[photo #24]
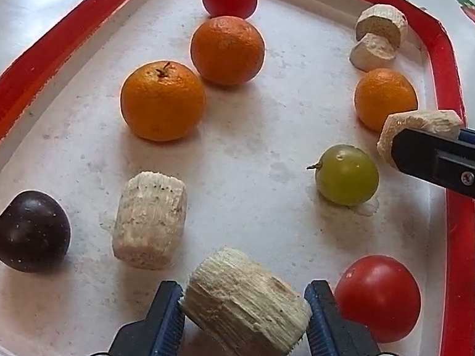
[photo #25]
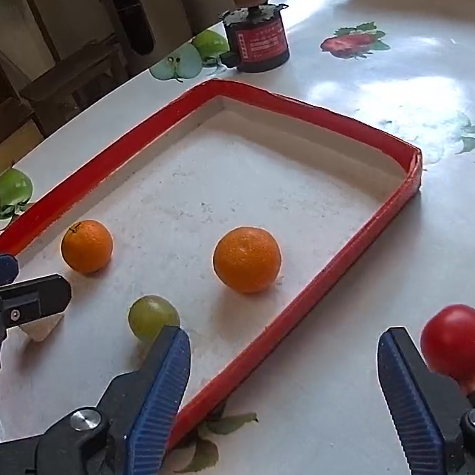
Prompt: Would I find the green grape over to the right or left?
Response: Left.

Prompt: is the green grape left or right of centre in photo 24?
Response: Right.

